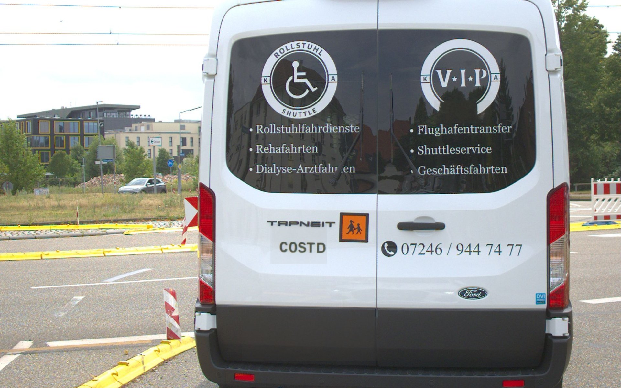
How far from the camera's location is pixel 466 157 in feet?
17.5

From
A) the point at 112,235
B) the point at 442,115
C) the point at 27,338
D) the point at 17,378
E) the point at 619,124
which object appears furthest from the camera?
the point at 619,124

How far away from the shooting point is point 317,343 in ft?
18.0

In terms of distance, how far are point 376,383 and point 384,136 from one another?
1.20 metres

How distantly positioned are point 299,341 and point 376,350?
45 cm

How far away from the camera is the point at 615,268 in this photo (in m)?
15.7

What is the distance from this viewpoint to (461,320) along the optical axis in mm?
5323

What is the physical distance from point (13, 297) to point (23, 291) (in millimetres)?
583

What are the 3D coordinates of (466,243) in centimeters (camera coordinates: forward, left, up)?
(536, -77, -26)

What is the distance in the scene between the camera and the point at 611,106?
199ft

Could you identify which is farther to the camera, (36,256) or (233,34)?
(36,256)

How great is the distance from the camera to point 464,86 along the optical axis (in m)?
5.43

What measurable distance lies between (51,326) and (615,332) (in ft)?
17.4

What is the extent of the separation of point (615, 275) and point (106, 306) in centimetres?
687

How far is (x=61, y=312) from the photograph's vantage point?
38.4 feet

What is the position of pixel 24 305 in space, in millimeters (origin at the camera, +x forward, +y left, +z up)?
(12066, 3095, -1250)

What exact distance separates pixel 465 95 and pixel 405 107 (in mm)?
298

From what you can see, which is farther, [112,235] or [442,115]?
[112,235]

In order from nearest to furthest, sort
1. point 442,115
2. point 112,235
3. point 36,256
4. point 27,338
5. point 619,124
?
point 442,115 → point 27,338 → point 36,256 → point 112,235 → point 619,124

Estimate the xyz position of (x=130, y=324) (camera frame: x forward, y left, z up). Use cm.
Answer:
(1072, 172, -129)

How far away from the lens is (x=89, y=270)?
51.6 feet

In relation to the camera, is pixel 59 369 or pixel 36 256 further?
pixel 36 256

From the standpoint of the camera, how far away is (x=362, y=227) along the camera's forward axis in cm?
540
